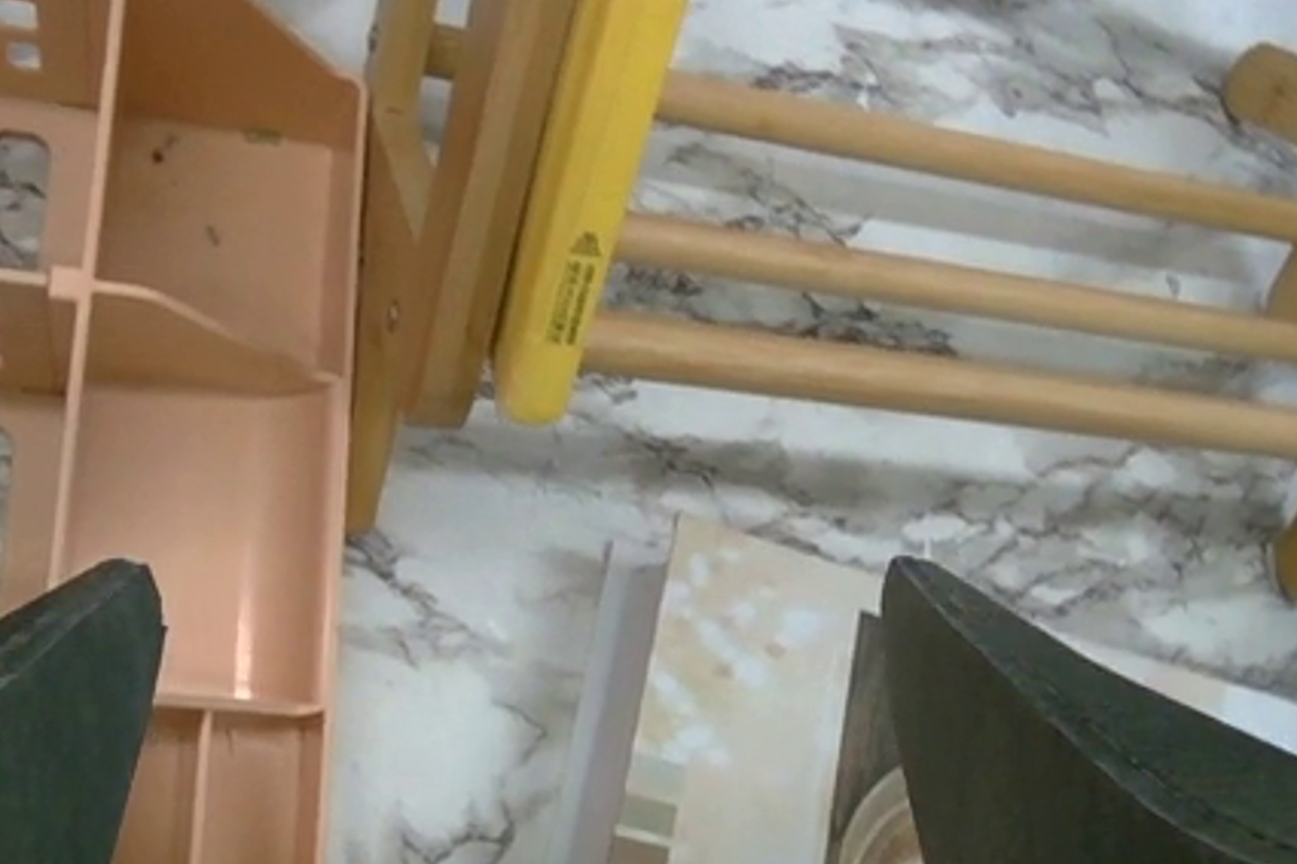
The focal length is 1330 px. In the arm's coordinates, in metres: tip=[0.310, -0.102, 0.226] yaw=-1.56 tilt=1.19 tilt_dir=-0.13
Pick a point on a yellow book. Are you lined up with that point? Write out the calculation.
Yellow book: pixel (544, 291)
Where the gripper would land if lowered straight down: (277, 709)
Offset right in the image: about 0.026 m
Offset up in the image: about 0.065 m
Image right, in the arm's axes = (cos(yaw), sin(yaw)) = (cos(-1.56), sin(-1.56)) = (0.011, -1.000)
Image up, in the arm's axes = (-sin(yaw), cos(yaw)) = (1.000, 0.011)
Move = offset right * image right + offset up * image up = 0.026 * (0.011, -1.000) + 0.065 * (1.000, 0.011) = (0.065, -0.025) m
New position = tip + move = (0.310, -0.102) + (0.065, -0.025) = (0.375, -0.127) m
Length of the move = sqrt(0.065^2 + (-0.025)^2) = 0.070 m
Lined up (within 0.02 m)? 0.070 >= 0.02, so no
